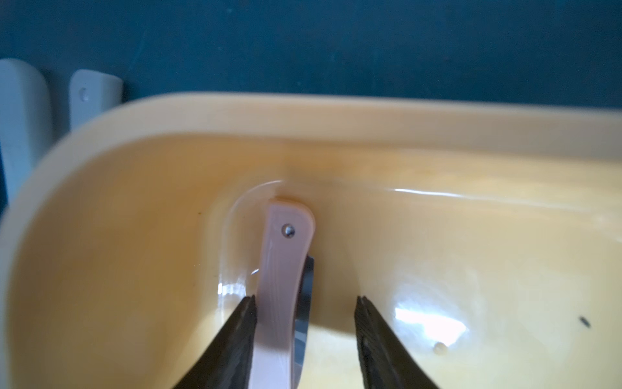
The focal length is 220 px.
Question: How much does the wrist need to advance for the fingertips to be even with the shallow yellow plastic storage box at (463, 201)? Use a full sentence.
Answer: Projected onto the approach axis, the distance from the fingertips to the shallow yellow plastic storage box comes to 1.0 cm.

Question: So is the shallow yellow plastic storage box left of the fingers, or right of them? Use a full sentence.
Answer: Measured against the claw, the shallow yellow plastic storage box lies right.

Question: how far up or down should you move the gripper, in its own frame, to line up on the shallow yellow plastic storage box? Use a full sentence.
Answer: Seen from the wrist camera, the shallow yellow plastic storage box sits off the gripper axis vertically, at 4.6 cm up.

